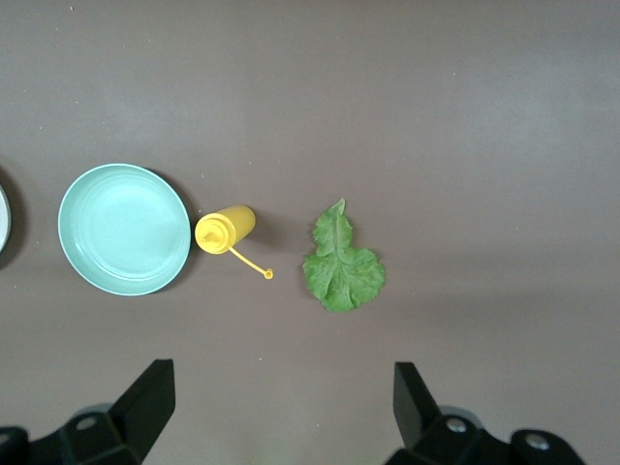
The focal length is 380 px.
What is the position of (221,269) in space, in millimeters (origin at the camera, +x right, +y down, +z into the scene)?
(-141, 55, 581)

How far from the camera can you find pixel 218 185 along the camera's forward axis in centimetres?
55.8

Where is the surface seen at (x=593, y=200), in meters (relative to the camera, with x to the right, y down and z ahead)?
(0.412, -0.050, 0.545)

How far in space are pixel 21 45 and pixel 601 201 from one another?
0.87m

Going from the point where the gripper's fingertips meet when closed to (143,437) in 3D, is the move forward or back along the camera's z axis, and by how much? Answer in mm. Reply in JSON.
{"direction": "back", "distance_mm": 42}

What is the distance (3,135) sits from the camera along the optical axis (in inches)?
21.83

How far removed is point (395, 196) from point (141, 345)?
1.536 feet

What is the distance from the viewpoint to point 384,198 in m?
0.55

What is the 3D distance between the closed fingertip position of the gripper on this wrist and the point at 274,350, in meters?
0.46

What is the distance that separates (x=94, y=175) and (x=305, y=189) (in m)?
0.31

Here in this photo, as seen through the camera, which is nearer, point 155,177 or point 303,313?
point 155,177

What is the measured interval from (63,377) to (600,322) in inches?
34.22

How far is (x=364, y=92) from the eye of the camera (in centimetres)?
52.9

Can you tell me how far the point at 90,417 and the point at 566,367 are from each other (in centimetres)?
68.8

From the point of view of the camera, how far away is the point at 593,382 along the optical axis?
59.3 cm

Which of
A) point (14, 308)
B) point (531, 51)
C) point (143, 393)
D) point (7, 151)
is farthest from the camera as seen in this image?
point (14, 308)

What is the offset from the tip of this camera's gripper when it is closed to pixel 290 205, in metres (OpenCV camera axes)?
(-0.022, -0.102, 0.396)

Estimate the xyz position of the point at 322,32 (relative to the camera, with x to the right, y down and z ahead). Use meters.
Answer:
(0.013, -0.280, 0.517)

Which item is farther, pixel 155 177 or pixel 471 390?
pixel 471 390

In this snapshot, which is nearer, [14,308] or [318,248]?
[318,248]

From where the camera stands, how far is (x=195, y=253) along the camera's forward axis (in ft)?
1.89

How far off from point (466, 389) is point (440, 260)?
22.3 cm

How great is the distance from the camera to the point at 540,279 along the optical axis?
1.861 feet

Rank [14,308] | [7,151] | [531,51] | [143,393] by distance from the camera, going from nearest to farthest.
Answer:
1. [143,393]
2. [531,51]
3. [7,151]
4. [14,308]

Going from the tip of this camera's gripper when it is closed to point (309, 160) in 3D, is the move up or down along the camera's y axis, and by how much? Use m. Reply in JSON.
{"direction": "up", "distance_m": 0.167}

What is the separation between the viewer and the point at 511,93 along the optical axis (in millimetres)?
523

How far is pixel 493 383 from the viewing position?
599 mm
